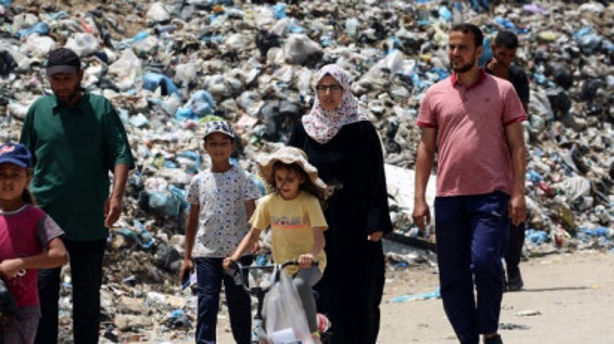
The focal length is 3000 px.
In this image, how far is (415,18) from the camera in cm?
4168

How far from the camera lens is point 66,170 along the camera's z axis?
52.5ft

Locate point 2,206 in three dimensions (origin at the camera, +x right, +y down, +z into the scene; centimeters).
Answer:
(-118, 13, 1158)

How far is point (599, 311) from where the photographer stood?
65.8ft

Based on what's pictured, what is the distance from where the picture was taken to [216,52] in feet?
117

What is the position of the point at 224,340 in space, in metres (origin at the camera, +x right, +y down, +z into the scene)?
(-0.57, 1.17, 20.76)

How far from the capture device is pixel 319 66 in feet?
116

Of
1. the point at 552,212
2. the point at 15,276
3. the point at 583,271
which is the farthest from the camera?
the point at 552,212

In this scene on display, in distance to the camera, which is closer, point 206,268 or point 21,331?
point 21,331

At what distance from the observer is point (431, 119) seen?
16017 mm

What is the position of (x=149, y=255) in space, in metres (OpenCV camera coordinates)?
(-1.30, 0.69, 24.78)

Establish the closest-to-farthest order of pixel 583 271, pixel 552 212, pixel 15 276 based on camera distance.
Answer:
pixel 15 276 < pixel 583 271 < pixel 552 212

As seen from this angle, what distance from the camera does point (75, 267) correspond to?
16.2m

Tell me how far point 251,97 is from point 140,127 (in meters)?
2.78

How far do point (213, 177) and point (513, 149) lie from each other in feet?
5.81

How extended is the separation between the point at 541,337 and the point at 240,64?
17074 mm

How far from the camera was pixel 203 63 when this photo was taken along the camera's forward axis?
3470cm

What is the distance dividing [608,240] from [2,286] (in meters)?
21.5

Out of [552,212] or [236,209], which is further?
[552,212]

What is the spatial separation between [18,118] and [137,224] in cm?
389

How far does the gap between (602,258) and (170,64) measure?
7748mm

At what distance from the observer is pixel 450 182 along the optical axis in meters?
15.6

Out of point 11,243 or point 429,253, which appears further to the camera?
point 429,253
